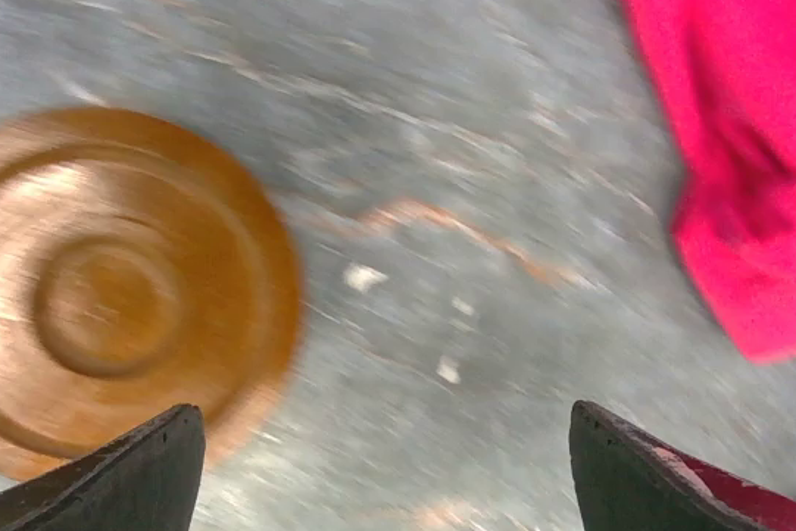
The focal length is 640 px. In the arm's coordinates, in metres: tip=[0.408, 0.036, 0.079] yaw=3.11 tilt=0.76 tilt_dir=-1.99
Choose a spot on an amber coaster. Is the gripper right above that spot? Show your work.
Amber coaster: pixel (93, 266)
Going straight down, the gripper lands at: (315, 359)
Offset right in the image ≈ -0.065 m
Offset up in the image ≈ 0.033 m
Image right, in the arm's axes = (cos(yaw), sin(yaw)) = (cos(3.11), sin(3.11)) = (-1.000, 0.032)
Image up, in the arm's axes = (-sin(yaw), cos(yaw)) = (-0.032, -1.000)
Move = offset right · image right + offset up · image up = -0.065 · (-1.000, 0.032) + 0.033 · (-0.032, -1.000) = (0.064, -0.035) m
New position = tip + move = (0.408, 0.036) + (0.064, -0.035) = (0.472, 0.001) m
Distance to move = √(0.064² + (-0.035)²) = 0.073 m
Lined up (within 0.02 m)? 0.073 ≥ 0.02, so no
